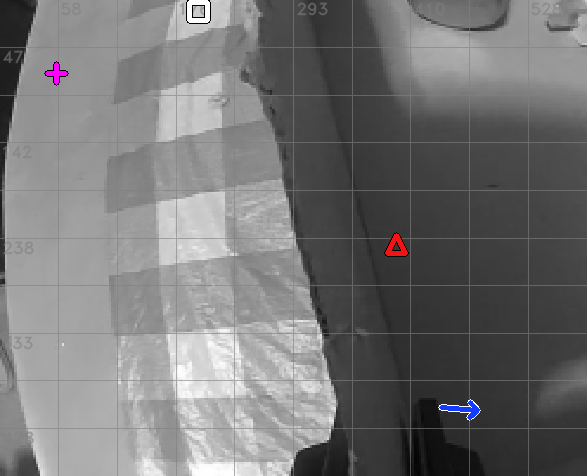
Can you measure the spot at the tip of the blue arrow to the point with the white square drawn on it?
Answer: It's about 0.238 m.
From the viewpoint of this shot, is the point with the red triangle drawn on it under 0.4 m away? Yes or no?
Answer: yes
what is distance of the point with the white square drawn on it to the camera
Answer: I'd say 0.214 m.
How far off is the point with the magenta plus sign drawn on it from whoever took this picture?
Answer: Roughly 0.237 m.
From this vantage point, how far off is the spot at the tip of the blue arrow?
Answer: 0.150 m, roughly.
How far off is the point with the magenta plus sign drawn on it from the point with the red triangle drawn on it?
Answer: My estimate is 0.234 m.
